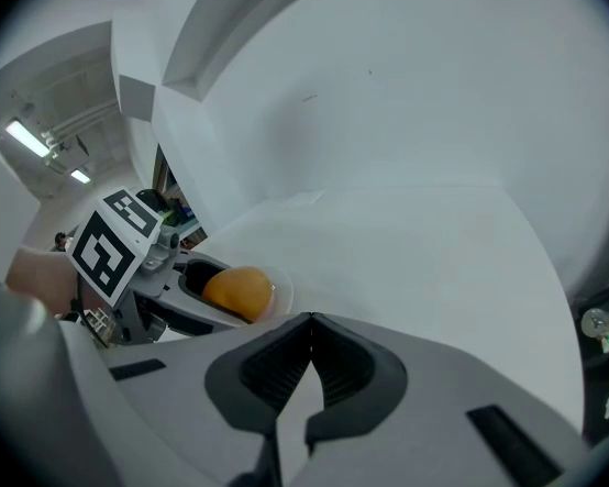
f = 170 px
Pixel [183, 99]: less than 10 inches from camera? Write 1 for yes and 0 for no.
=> 0
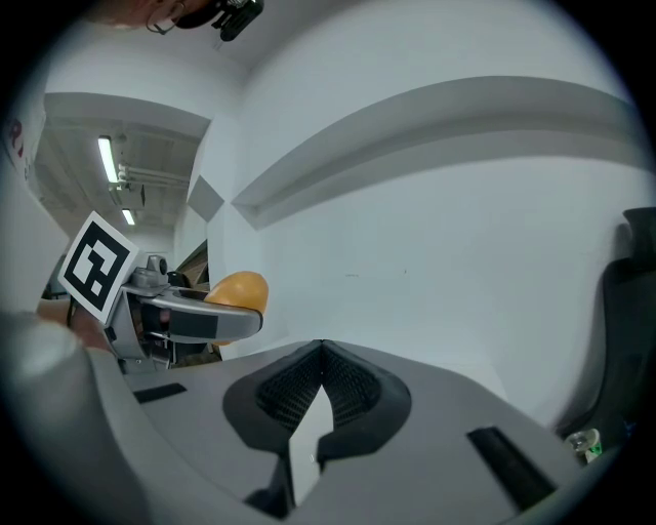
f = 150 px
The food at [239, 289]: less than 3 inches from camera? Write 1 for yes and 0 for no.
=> 0
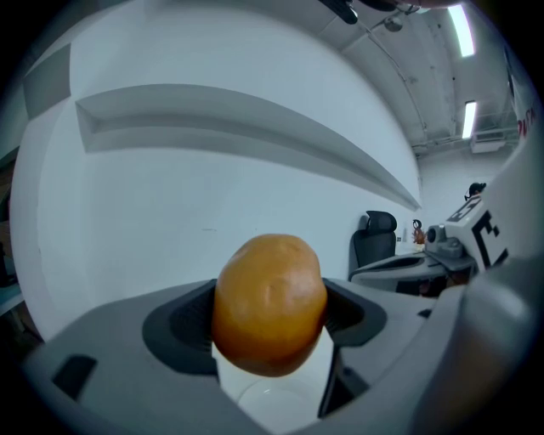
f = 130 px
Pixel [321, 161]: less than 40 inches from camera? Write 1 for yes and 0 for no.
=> 1
